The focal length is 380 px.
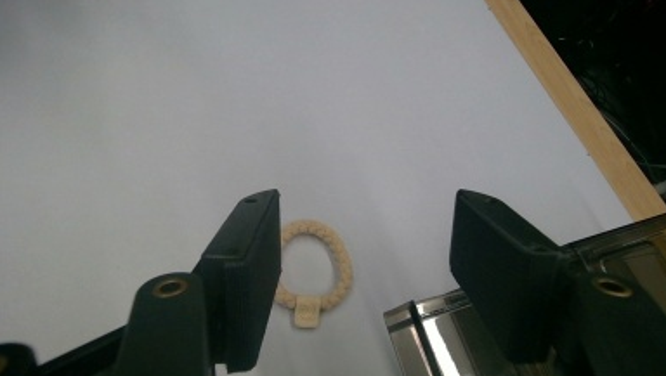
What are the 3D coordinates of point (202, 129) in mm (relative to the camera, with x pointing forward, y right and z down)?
(252, -87, -39)

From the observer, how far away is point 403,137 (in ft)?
0.988

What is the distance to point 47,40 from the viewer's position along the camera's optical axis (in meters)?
0.250

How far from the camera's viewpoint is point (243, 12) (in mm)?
315

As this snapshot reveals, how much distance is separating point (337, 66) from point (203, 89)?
4.41 inches

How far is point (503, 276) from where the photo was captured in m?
0.076

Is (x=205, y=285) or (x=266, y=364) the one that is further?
(x=266, y=364)

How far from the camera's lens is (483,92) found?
14.07 inches

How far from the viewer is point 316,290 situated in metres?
0.223

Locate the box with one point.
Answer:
(455,350)

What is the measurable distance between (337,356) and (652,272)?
0.160 metres

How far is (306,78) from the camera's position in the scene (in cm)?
30.1

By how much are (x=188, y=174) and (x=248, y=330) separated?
18.3cm

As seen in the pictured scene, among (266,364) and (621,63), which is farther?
(621,63)

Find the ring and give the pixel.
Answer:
(316,269)

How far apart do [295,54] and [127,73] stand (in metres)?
0.125

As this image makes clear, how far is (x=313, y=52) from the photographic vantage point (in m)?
0.317

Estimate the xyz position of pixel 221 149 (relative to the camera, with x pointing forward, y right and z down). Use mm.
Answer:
(249, -74, -25)

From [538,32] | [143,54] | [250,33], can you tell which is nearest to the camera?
[143,54]
